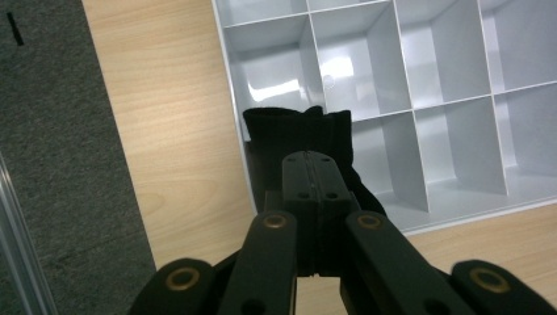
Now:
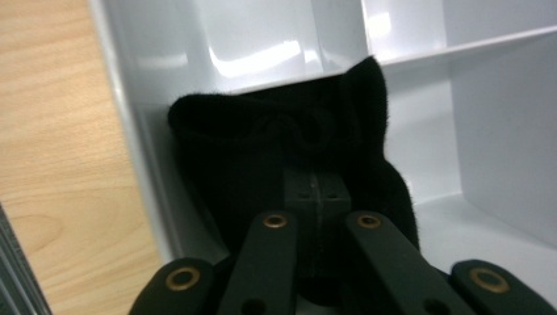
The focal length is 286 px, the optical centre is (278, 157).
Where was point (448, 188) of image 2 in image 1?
[384, 187]
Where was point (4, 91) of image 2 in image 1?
[145, 126]
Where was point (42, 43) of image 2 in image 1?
[167, 102]
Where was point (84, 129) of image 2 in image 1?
[182, 147]
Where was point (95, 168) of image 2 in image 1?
[185, 168]
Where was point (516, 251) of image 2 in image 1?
[406, 213]
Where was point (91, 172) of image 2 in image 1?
[183, 170]
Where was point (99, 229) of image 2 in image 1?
[184, 203]
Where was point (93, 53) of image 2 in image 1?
[192, 107]
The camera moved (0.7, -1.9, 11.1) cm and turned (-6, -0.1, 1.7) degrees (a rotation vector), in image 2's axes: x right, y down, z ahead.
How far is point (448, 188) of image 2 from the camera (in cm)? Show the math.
Same point in image 1: (384, 187)
Lens distortion: small
Corrected for the turn = (384, 187) rotated by (6, 0.1, -1.7) degrees = (384, 154)
Shift in x = 384 − 448 = -64 px
Pixels from centre = 384 − 278 = 106 px
Depth = (focal length × move right − pixels from centre × move ahead) / shift = (286 × 0.7 − 106 × 11.1) / (-64) = (200.2 − 1176.6) / (-64) = -976.4 / (-64) = 15.3 cm
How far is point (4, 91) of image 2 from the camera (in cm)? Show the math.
Same point in image 1: (145, 126)
Lens distortion: small
Corrected for the turn = (145, 126) rotated by (6, 0.1, -1.7) degrees = (142, 99)
Shift in x = 142 − 4 = 138 px
Pixels from centre = 142 − 278 = -136 px
Depth = (focal length × move right − pixels from centre × move ahead) / shift = (286 × 0.7 − (-136) × 11.1) / 138 = (200.2 − (-1509.6)) / 138 = 1709.8 / 138 = 12.4 cm
